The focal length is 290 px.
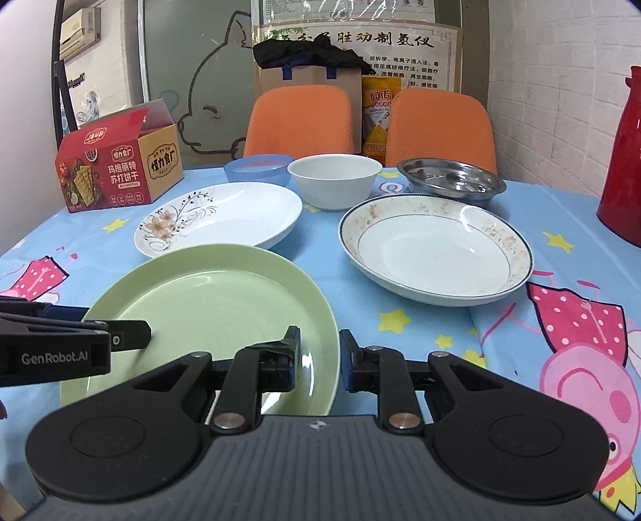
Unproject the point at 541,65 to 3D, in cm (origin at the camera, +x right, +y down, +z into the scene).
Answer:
(68.2, -60.3, 57.7)

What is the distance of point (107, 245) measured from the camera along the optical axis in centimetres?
30.6

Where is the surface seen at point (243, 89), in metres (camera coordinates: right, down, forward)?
(-0.380, -0.849, 1.276)

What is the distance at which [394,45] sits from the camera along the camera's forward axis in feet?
3.371

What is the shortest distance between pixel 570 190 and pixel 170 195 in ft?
2.978

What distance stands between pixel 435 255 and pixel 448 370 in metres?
0.199

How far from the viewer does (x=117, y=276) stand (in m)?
0.250

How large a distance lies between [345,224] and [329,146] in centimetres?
66.2

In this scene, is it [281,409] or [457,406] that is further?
[281,409]

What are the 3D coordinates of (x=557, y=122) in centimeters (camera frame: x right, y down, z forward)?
(66.9, -39.1, 57.0)

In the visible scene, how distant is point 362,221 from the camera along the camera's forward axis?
28.4cm

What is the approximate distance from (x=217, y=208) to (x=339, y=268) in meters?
0.180

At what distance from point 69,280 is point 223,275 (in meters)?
0.219

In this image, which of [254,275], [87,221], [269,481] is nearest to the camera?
[269,481]

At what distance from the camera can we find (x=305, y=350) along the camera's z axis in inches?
5.76

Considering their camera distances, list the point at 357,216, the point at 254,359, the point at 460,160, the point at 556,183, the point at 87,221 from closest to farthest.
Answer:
the point at 254,359 < the point at 357,216 < the point at 87,221 < the point at 556,183 < the point at 460,160

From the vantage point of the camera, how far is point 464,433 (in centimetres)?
4.8

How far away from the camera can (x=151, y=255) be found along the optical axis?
249 mm

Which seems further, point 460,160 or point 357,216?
point 460,160

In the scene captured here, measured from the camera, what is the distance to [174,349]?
153mm

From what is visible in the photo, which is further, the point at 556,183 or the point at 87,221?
the point at 556,183

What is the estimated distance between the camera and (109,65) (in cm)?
121.7

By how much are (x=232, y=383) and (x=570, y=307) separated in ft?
0.873
